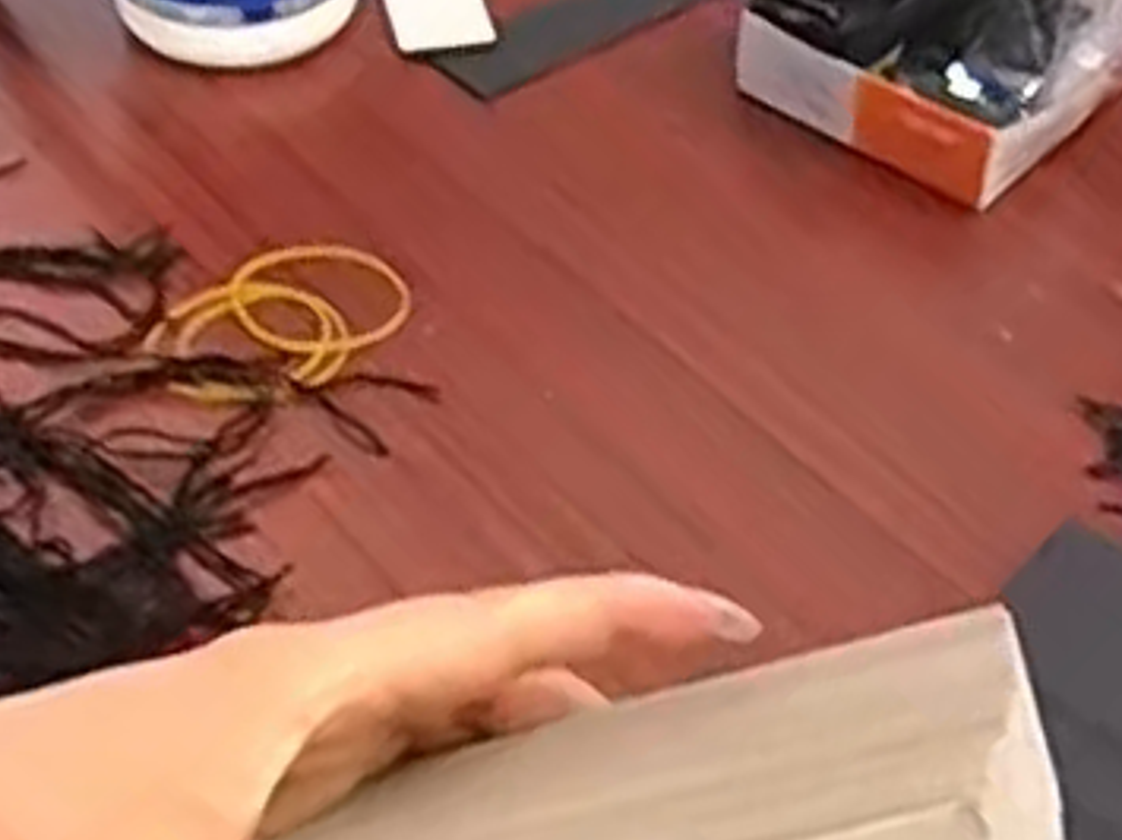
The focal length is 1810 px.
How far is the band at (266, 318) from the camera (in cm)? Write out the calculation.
Opposite edges: (150, 339), (414, 305)
Physical span ≈ 7.3 cm
Span in pixels = sqrt((414 - 150)^2 + (339 - 305)^2) = 266 px
Depth = focal length * physical span / span in pixels = 1810 * 7.3 / 266 = 49.7 cm
